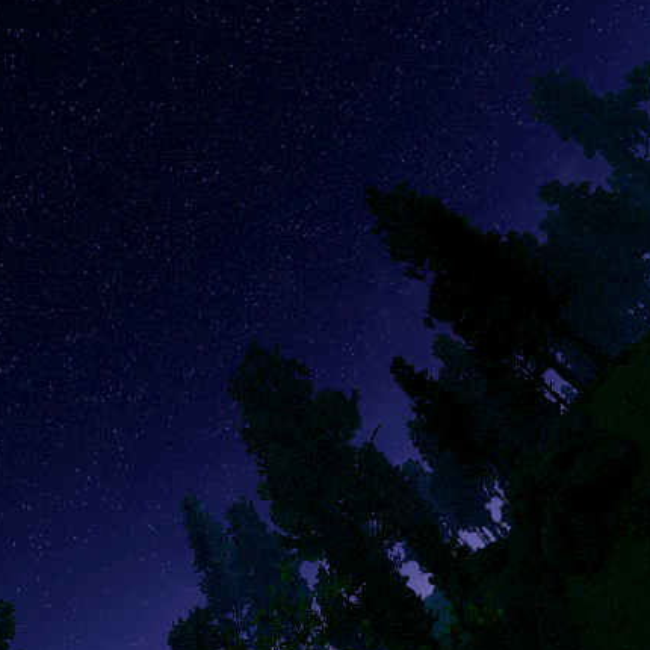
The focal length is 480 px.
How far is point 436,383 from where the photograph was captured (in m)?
44.9

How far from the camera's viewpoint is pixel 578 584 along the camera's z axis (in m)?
23.9

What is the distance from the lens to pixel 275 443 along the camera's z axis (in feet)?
270

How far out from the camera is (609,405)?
2167 cm

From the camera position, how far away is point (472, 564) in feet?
129

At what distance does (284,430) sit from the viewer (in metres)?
81.7

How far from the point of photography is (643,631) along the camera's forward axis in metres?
18.2
